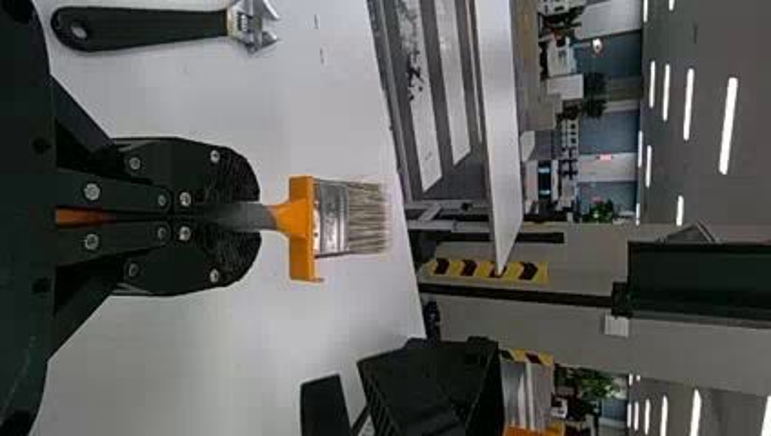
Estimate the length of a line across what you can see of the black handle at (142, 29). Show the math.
Real span ~ 12.3 cm
Endpoints: (53, 29), (226, 29)
Span in the image = 226 - 53 = 173 px
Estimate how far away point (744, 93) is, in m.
4.482
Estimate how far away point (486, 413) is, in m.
0.656
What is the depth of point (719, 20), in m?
5.291
